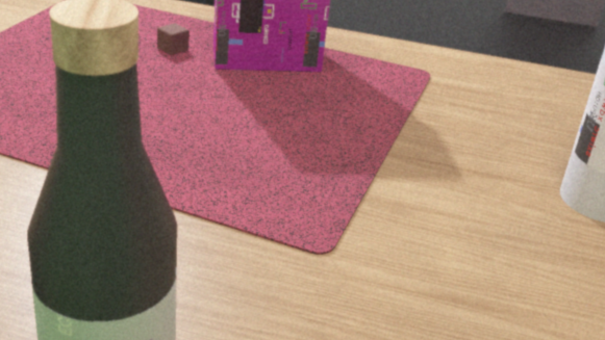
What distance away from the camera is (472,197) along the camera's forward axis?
61.2 cm

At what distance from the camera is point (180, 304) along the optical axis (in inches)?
18.84

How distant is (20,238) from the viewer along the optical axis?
1.688 ft

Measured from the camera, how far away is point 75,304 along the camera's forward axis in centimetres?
29.5

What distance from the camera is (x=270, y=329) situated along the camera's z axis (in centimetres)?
46.9

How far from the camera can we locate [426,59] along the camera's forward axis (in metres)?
0.826

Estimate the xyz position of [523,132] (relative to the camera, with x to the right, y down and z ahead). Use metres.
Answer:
(0.196, -0.034, 0.709)

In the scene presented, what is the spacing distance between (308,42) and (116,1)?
0.489m

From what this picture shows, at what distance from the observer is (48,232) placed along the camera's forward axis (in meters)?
0.288

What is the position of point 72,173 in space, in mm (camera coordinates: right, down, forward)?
(-84, 1, 280)

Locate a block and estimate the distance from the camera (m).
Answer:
(173,38), 0.764 m

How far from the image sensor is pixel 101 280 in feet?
0.948
